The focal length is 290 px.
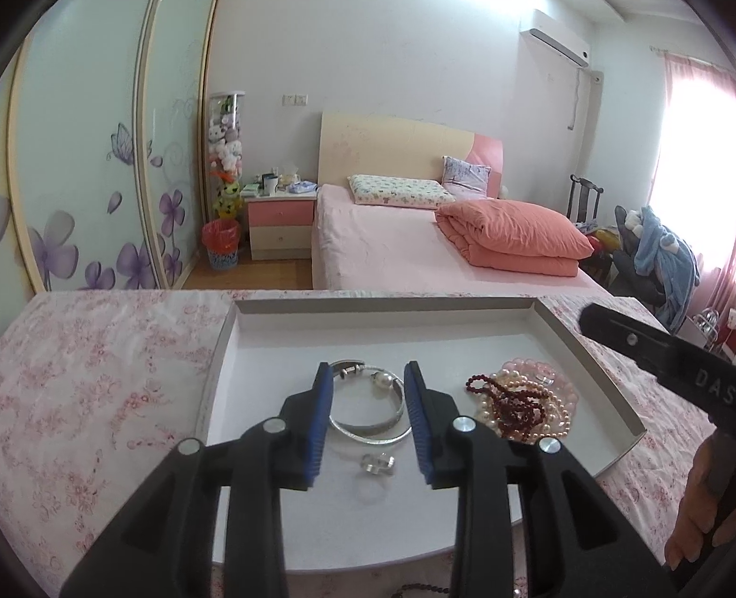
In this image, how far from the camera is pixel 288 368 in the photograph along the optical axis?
0.221 meters

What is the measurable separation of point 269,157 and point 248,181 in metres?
0.238

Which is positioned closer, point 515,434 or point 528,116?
point 515,434

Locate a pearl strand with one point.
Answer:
[557,416]

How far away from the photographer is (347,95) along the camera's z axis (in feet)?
5.510

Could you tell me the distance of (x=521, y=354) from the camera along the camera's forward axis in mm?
260

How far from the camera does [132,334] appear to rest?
221mm

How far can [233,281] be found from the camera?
1658 mm

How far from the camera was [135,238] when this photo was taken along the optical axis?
1.016 meters

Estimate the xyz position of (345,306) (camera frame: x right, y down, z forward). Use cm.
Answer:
(-2.0, 0.7, 25.9)

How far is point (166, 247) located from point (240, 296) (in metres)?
1.459

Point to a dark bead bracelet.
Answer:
(417,590)

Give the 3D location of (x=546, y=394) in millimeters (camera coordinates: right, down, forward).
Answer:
(142, 76, 189)

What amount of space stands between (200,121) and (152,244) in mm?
1027

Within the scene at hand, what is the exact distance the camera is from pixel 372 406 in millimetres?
200

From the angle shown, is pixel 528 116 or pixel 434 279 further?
pixel 528 116

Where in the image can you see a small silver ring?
(376, 464)

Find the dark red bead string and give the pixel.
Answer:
[515,408]

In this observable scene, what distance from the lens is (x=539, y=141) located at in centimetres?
205.2

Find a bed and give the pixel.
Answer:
(417, 257)

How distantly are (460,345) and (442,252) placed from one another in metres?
1.027

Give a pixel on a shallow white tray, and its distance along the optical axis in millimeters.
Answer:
(596,372), 206 millimeters
